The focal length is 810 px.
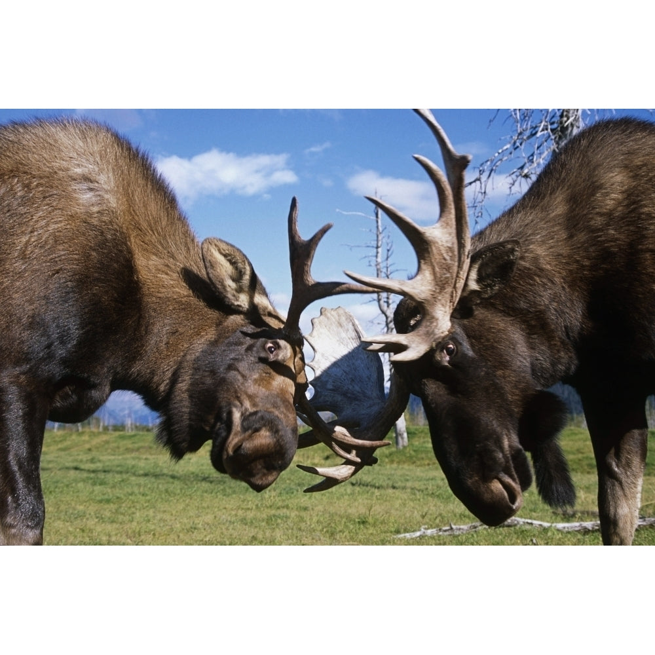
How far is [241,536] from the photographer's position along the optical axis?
620cm

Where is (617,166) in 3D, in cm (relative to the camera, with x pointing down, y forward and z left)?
(-89, 449, -161)

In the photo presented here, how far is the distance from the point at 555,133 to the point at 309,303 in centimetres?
487

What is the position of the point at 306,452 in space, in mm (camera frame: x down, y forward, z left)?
(1970, 12734, 324)

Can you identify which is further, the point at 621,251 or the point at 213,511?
the point at 213,511

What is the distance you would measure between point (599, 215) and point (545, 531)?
8.75 feet

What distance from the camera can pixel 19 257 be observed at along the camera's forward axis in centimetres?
395

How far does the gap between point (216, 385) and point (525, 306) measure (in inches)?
67.7

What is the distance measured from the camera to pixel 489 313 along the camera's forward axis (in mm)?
4406

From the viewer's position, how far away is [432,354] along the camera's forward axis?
4.14 meters

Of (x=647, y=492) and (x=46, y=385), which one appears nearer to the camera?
(x=46, y=385)

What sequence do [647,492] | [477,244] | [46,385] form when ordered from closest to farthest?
[46,385] < [477,244] < [647,492]

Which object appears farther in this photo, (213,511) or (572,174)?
(213,511)

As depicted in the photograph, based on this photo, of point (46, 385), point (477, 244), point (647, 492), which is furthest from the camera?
point (647, 492)

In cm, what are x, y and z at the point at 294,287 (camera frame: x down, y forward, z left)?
(-21, 430, 18)

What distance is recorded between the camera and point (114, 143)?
455cm

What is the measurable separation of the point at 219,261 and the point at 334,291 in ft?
2.03

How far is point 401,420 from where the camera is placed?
13.4 meters

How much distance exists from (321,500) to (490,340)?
4.41 metres

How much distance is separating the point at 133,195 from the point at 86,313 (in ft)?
2.66

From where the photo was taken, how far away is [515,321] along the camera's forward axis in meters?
4.42

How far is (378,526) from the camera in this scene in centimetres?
645

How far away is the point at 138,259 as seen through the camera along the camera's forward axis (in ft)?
14.3
